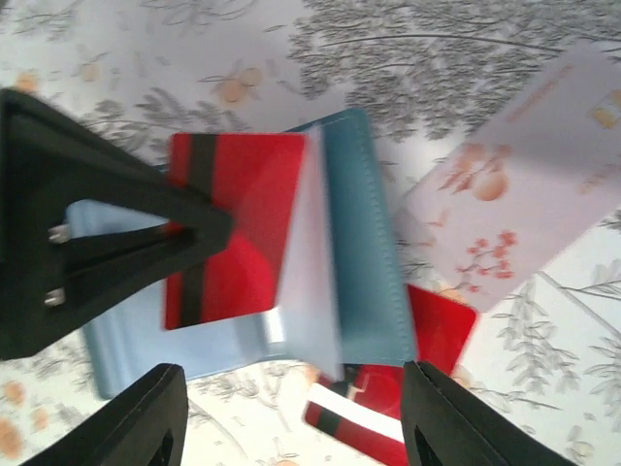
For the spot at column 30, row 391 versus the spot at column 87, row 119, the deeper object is the spot at column 30, row 391.
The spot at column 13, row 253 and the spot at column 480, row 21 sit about 17.5 cm from each other.
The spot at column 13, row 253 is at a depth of 10.0 cm.
